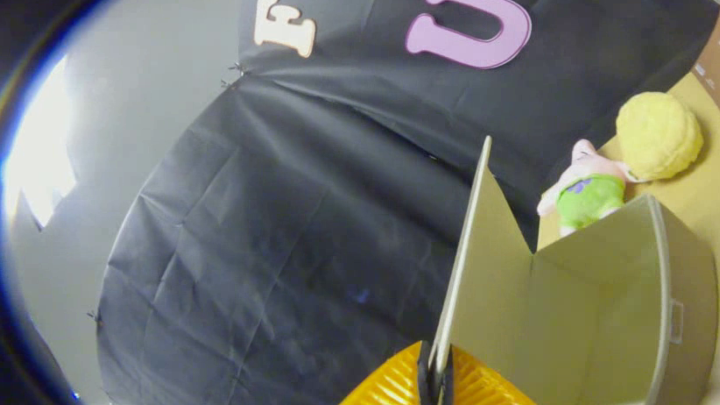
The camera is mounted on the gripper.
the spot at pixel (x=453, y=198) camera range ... 878 mm.
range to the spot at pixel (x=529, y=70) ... 578 mm.
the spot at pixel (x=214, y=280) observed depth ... 818 mm.
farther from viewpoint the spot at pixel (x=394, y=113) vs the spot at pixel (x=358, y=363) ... The spot at pixel (x=394, y=113).
